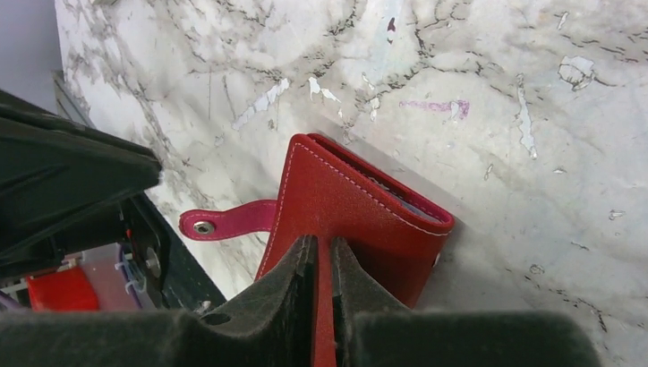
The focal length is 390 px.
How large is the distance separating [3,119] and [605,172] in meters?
0.200

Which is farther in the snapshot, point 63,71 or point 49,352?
point 63,71

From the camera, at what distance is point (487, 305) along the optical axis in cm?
12.6

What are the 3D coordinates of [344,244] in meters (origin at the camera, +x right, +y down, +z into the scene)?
(0.007, 0.021, 0.129)

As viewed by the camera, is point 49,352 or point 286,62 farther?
point 286,62

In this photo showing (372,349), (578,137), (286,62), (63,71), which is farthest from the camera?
(63,71)

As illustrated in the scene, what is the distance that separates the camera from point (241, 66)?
0.209 m

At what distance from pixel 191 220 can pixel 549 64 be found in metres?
0.157

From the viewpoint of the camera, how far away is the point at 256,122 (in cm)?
20.8

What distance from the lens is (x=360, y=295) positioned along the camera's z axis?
0.282 ft

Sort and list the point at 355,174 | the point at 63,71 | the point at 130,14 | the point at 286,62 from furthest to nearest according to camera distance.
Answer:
the point at 63,71
the point at 130,14
the point at 286,62
the point at 355,174

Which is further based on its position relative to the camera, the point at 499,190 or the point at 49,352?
the point at 499,190

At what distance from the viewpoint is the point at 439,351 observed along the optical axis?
0.031m

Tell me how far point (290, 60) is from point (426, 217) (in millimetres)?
96

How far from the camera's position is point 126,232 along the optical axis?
0.400m

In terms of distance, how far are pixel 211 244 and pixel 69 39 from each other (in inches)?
14.33

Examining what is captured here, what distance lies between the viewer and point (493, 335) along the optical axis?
0.031 meters

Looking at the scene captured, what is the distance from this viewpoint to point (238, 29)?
20.4cm

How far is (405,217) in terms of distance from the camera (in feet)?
0.418

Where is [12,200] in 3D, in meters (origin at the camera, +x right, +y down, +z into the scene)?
(-0.127, 0.007, 0.161)

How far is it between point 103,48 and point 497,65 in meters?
0.386

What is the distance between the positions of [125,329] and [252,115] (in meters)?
0.184

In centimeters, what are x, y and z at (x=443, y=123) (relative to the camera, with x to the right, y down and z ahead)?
(3.9, -2.0, 12.7)
